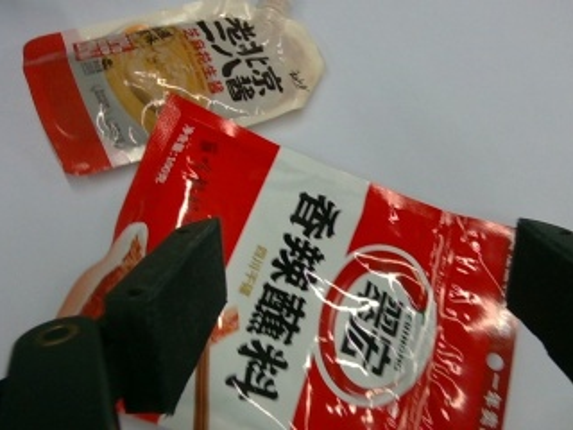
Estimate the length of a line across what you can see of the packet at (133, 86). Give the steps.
Physical size ~ 16.1 cm
Opposite edges: (38, 112), (310, 40)
Apparent size = sqrt((310 - 38)**2 + (112 - 40)**2) = 281 px
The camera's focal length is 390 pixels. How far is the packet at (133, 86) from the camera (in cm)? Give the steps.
Distance = focal length * physical size / apparent size = 390 * 16.1 / 281 = 22.3 cm
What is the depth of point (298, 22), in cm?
25.9
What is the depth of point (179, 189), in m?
0.20
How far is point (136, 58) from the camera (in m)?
0.21
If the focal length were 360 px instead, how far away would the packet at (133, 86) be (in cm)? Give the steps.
Distance = focal length * physical size / apparent size = 360 * 16.1 / 281 = 20.6 cm
